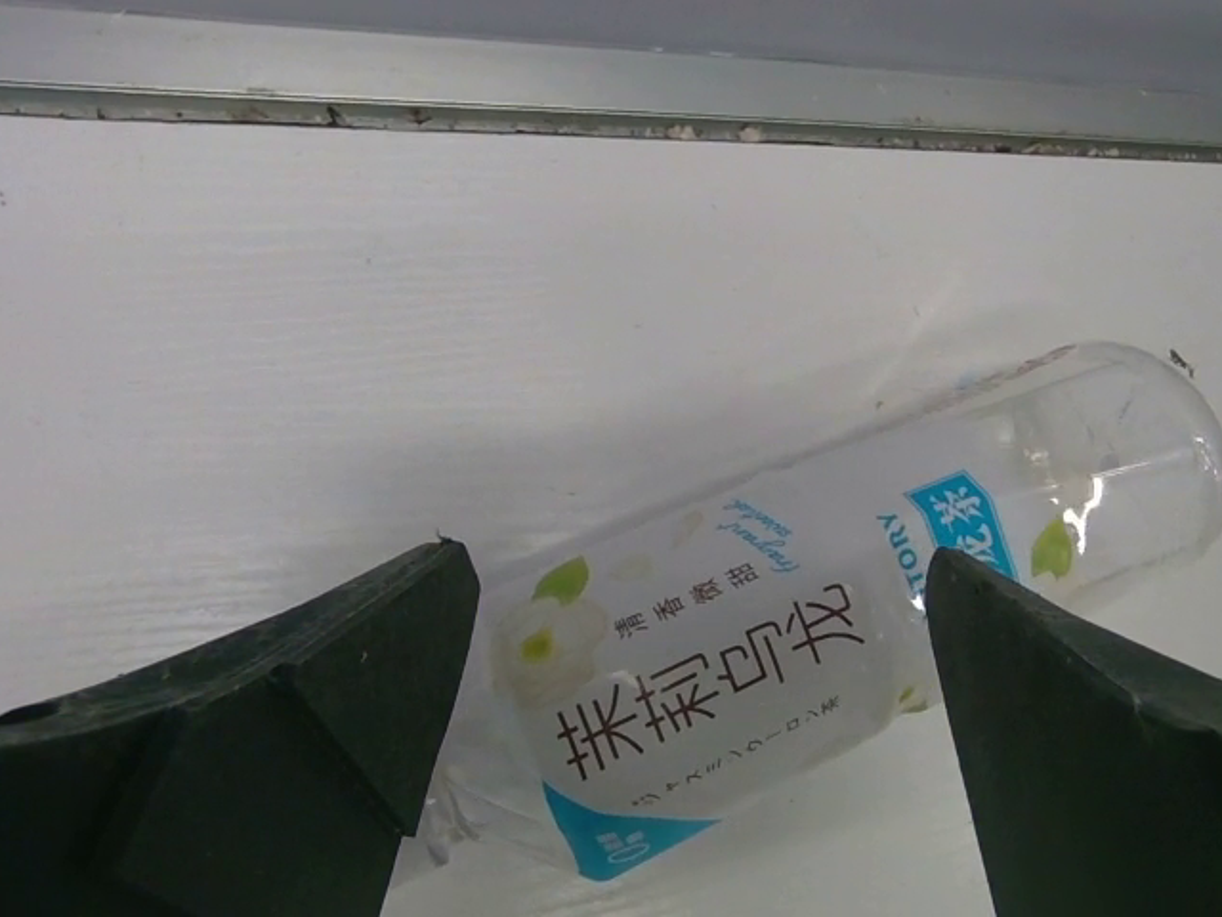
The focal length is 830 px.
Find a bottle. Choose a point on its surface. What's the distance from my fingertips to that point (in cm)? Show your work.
Where the fingertips would meet: pixel (697, 560), depth ≈ 14.9 cm
Bottle: pixel (703, 654), depth ≈ 15.2 cm
Ahead = object depth − fingertip depth = 15.2 − 14.9 = 0.3 cm
Right of the fingertips ≈ 0.1 cm
Down from the fingertips ≈ 1.8 cm
Total distance = √(ahead² + right² + down²) = √(0.3² + 0.1² + 1.8²) = 1.8 cm
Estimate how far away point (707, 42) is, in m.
0.238
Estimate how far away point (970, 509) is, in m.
0.172
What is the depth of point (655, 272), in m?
0.224
